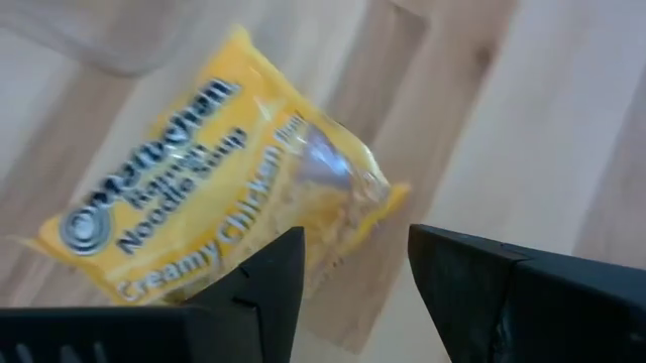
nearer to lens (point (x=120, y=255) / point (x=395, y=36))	Point (x=120, y=255).
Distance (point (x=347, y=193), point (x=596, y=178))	15.9 centimetres.
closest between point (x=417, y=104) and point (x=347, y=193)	Point (x=347, y=193).
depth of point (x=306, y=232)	14.2 centimetres.
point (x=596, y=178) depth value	19.3 centimetres.
